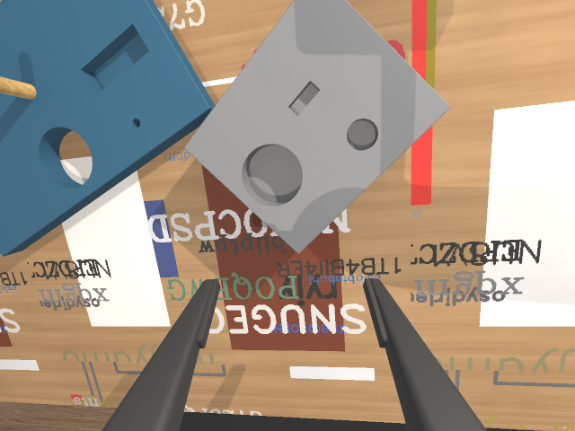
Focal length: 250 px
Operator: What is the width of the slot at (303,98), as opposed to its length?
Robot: 0.7 cm.
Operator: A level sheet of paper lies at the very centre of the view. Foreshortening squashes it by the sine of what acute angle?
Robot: 75°.
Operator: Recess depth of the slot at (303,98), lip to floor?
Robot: 0.5 cm.
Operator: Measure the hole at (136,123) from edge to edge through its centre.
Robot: 0.6 cm.
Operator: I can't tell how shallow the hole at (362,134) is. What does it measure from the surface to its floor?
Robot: 0.7 cm.
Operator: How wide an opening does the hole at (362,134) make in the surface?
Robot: 1.6 cm.
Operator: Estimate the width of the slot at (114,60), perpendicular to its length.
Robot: 1.7 cm.
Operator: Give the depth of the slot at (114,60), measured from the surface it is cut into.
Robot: 0.8 cm.
